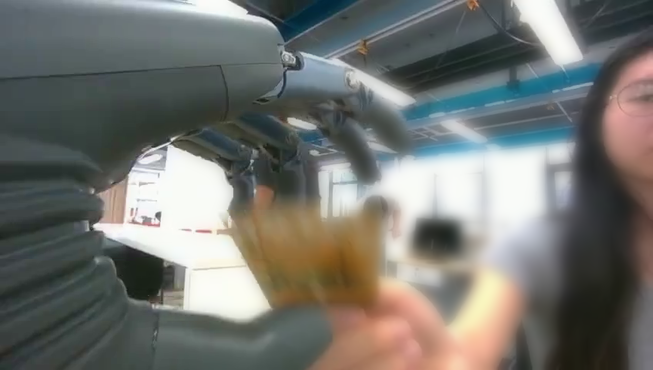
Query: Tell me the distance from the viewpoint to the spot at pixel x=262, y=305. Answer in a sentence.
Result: Measured from the camera, the spot at pixel x=262, y=305 is 45.8 centimeters away.
